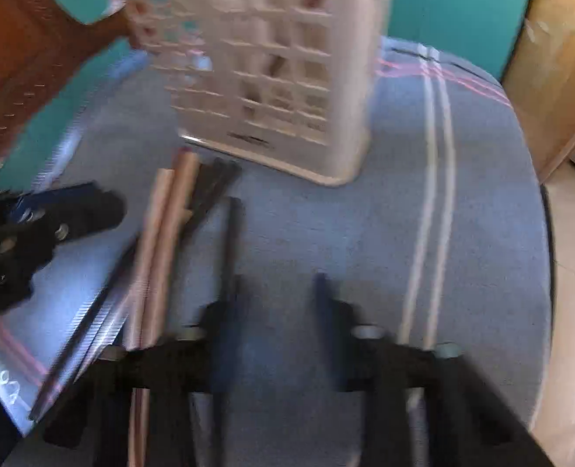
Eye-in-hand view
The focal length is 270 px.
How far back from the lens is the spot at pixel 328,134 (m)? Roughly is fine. About 0.12 metres.
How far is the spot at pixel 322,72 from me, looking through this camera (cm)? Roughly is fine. I'd say 10 centimetres.
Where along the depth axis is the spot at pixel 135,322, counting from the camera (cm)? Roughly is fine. 11 centimetres from the camera.
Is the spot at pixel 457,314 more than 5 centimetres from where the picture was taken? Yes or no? yes
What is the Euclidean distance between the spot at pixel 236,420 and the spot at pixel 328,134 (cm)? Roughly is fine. I get 14 centimetres.
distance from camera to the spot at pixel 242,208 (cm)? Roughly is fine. It's roughly 14 centimetres from the lens.
